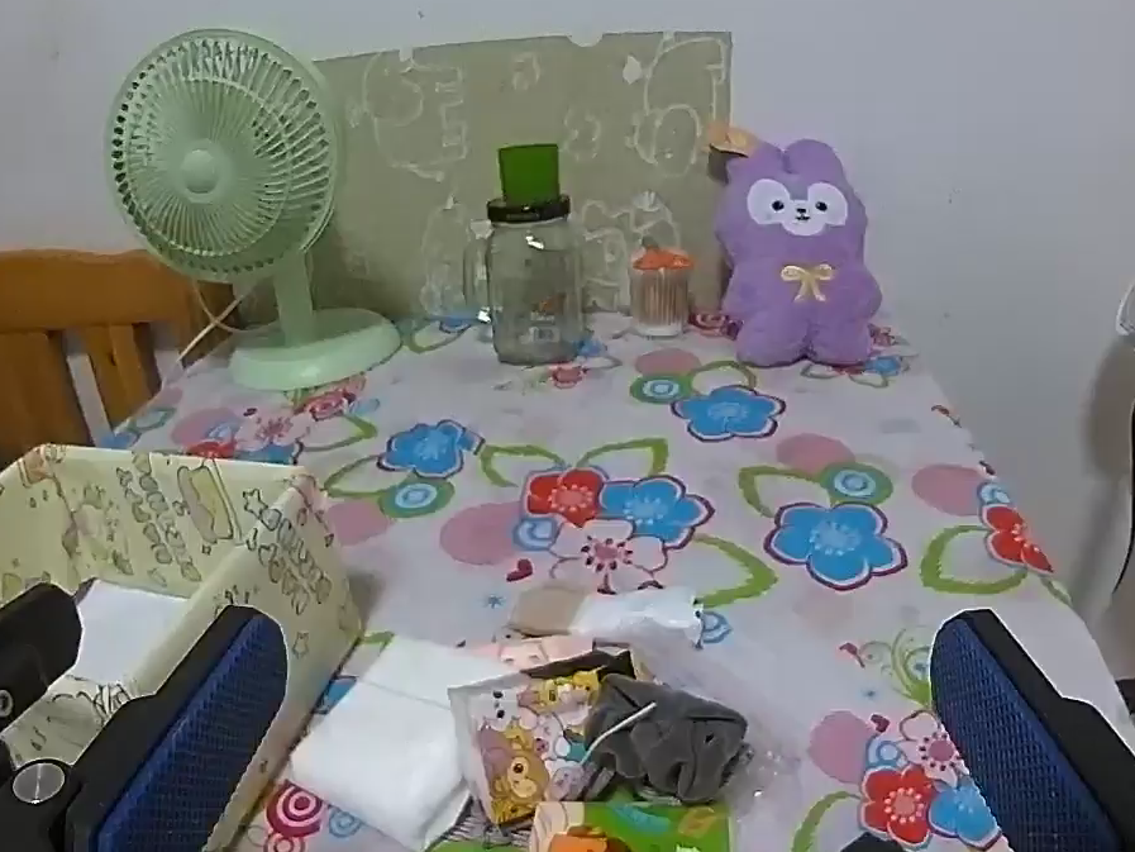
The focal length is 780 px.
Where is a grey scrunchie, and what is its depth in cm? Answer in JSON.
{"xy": [671, 736], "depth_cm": 23.2}
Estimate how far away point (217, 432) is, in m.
0.59
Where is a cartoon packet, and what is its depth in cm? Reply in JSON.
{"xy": [519, 748], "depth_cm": 25.6}
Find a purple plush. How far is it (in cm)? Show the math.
Location: (797, 255)
Endpoints: (727, 260), (866, 252)
Span in the image = sqrt((866 - 727)^2 + (260 - 252)^2) = 139 px
True span ≈ 12.5 cm
Depth = focal length * true span / span in the image = 780 * 12.5 / 139 = 70.1 cm
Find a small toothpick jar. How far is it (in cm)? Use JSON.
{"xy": [661, 293], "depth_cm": 71.1}
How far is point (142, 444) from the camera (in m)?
0.57
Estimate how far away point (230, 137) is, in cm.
53.1
